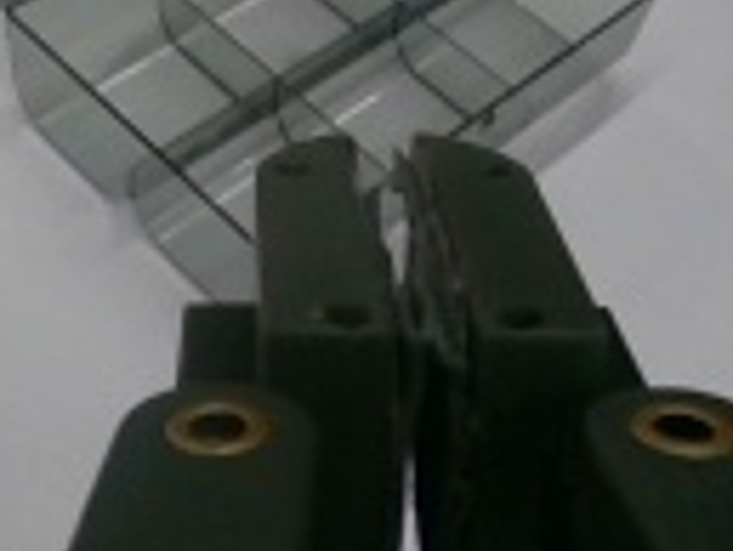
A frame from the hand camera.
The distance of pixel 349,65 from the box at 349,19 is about 2.3 centimeters.
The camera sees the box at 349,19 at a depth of 45.2 centimeters.
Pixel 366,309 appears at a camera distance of 8.9 centimeters.
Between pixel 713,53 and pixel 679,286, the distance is 11.4 centimeters.
